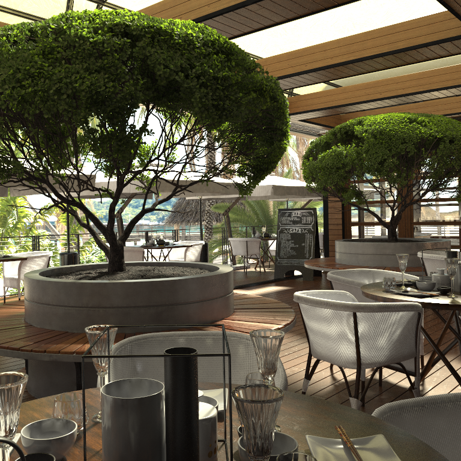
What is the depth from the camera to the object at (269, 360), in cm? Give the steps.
Edges: (276, 330), (266, 384)
True size across the line of sight ≈ 13.0 cm
Size in pixels = sqrt((276 - 266)^2 + (384 - 330)^2) = 55 px
Focal length ≈ 530 px
Distance from the camera = focal length * true size / size in pixels = 530 * 13.0 / 55 = 125.3 cm
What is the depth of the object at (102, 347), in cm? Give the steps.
Edges: (100, 325), (100, 422)
True size across the line of sight ≈ 24.5 cm
Size in pixels = 422 - 325 = 97 px
Distance from the camera = focal length * true size / size in pixels = 530 * 24.5 / 97 = 133.9 cm
